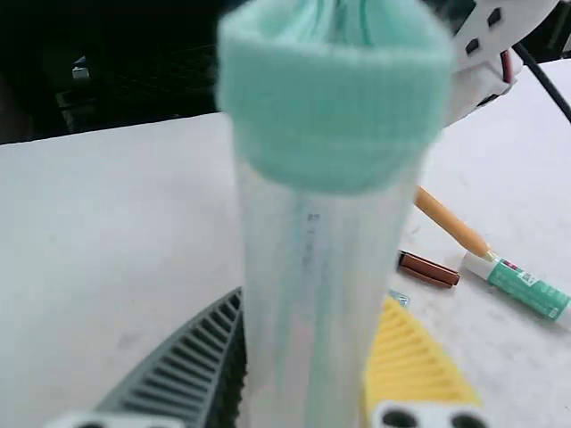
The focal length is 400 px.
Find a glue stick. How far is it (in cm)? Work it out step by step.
Location: (502, 274)
Edges: (514, 297), (528, 274)
Size in pixels = sqrt((528 - 514)^2 + (297 - 274)^2) = 27 px
Real size: about 1.9 cm
Distance = focal length * real size / size in pixels = 400 * 1.9 / 27 = 28.1 cm
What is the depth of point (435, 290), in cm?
29.3
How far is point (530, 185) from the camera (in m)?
0.386
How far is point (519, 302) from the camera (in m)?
0.286
